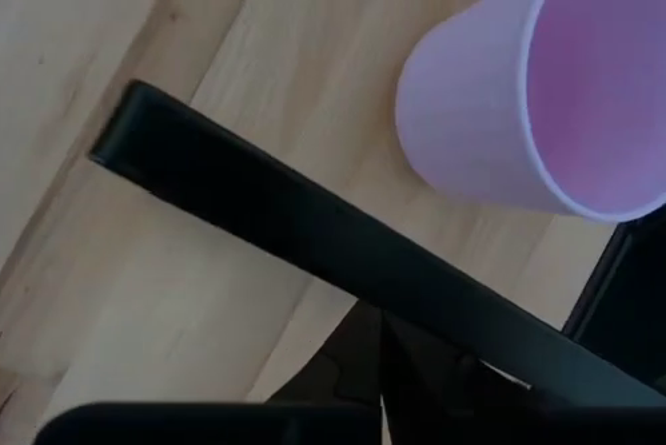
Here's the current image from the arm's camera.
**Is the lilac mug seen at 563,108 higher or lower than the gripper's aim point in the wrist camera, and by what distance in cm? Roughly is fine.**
up 5

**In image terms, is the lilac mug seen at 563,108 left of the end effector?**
no

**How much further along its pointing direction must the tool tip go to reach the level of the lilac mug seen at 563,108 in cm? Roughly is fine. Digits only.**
10

